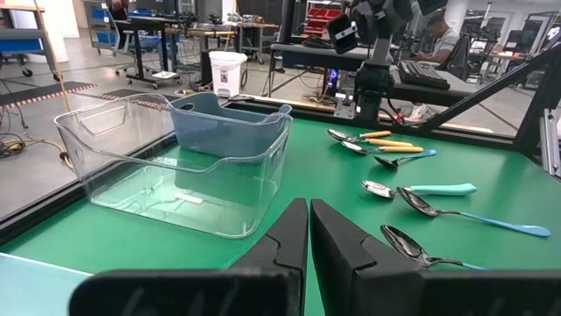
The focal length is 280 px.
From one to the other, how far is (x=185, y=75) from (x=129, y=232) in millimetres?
4903

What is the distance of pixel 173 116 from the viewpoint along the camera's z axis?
19.06 inches

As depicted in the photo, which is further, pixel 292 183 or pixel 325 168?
pixel 325 168

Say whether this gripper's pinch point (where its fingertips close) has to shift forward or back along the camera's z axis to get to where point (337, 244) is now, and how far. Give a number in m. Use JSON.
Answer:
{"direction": "back", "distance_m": 0.039}

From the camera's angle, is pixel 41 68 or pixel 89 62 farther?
pixel 89 62

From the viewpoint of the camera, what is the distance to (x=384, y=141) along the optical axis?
0.62 m

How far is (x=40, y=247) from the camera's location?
0.920 ft

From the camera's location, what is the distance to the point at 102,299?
0.115 feet

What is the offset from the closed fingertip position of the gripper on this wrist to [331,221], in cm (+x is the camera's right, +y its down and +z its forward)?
(0.4, -0.1, -2.6)

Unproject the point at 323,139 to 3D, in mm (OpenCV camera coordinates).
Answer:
(88, -47, 625)

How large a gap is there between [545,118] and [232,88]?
3813 mm

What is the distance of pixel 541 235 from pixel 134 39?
495.6cm

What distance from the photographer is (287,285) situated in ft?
0.11

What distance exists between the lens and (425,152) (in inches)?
23.64

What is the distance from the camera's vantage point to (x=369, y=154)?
1.856 ft

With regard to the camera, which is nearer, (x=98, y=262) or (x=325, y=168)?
(x=98, y=262)

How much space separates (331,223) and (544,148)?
29.12 inches

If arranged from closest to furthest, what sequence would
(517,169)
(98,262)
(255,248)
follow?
(255,248) → (98,262) → (517,169)

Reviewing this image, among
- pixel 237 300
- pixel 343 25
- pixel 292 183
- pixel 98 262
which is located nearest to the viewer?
pixel 237 300

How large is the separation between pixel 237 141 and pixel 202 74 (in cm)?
435.5

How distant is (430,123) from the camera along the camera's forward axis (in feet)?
2.23

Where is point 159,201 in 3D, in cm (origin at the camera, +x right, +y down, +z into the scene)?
(-15.5, 5.1, 35.8)

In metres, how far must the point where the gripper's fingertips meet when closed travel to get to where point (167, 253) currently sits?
0.23

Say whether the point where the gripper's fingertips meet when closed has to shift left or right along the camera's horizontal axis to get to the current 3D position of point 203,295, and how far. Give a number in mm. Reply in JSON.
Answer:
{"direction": "left", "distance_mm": 20}

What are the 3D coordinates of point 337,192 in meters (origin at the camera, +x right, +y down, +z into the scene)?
(0.081, 0.048, 0.425)

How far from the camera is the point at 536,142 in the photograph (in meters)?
0.63

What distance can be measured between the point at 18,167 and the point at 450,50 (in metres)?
4.46
